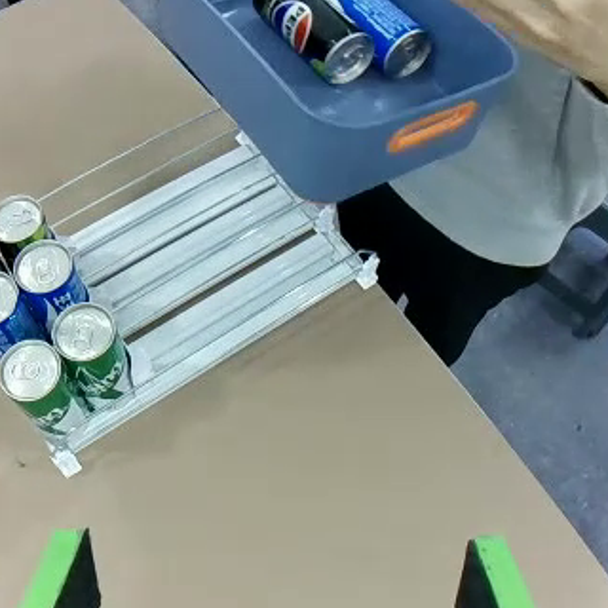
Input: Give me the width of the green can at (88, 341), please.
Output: Roughly 4.9 centimeters.
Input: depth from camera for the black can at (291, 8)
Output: About 51.7 centimeters.
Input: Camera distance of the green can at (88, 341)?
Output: 53.4 centimeters from the camera.
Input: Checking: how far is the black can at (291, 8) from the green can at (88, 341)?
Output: My estimate is 32.0 centimeters.
